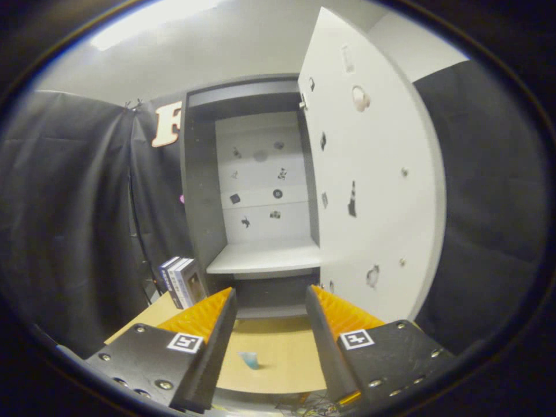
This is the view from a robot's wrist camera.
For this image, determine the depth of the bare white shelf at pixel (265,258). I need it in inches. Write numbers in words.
twenty-two inches
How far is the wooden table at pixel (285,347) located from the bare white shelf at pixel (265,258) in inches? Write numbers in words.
fourteen inches
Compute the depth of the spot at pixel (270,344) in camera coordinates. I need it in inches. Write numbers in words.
eighteen inches
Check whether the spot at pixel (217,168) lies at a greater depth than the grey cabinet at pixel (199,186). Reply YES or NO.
YES
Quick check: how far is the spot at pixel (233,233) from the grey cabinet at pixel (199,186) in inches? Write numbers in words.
twelve inches
